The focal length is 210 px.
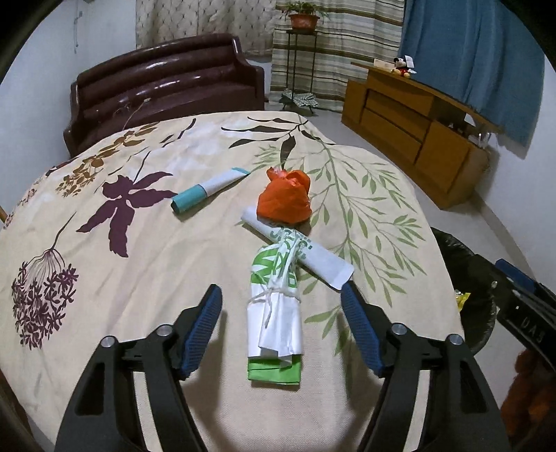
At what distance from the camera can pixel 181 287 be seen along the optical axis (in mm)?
134

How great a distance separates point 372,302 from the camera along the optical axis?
0.132 meters

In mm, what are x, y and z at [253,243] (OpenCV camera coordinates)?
(-21, 7, 162)

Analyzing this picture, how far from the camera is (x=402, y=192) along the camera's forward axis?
0.213 metres

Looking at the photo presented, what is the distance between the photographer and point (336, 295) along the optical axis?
138 millimetres

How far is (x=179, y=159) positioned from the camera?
23.7 cm

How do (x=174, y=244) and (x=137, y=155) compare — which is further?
(x=137, y=155)

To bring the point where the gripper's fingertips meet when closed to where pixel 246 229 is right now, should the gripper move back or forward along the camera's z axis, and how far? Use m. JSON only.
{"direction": "forward", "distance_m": 0.040}

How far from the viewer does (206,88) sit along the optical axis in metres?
1.601

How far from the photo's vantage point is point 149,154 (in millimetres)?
247

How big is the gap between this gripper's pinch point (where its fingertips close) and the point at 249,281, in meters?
0.024

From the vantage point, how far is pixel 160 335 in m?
0.068

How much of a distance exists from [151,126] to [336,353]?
0.541 metres

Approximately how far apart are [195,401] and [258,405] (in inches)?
1.44

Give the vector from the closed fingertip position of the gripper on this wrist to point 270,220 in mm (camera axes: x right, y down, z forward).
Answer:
(-8, -45, 31)

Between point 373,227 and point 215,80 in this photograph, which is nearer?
point 373,227

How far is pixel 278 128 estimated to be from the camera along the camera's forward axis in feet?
1.100

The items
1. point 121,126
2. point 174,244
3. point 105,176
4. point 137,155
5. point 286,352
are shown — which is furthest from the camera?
point 121,126

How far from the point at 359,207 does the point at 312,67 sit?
2.292m

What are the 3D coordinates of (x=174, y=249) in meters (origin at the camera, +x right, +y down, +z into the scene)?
(-0.084, 0.012, 0.154)

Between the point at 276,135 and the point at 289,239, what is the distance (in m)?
0.238

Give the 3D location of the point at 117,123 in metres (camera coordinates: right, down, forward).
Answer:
(-1.321, -0.893, 1.163)

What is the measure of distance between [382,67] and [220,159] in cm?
182.4

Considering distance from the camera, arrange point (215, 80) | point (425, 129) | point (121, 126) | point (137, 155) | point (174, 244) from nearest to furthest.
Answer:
point (174, 244) → point (137, 155) → point (425, 129) → point (121, 126) → point (215, 80)

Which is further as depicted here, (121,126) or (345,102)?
(345,102)

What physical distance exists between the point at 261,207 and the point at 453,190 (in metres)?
1.410

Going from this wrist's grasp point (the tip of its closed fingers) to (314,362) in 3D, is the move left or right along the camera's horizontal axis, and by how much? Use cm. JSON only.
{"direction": "right", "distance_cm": 2.0}
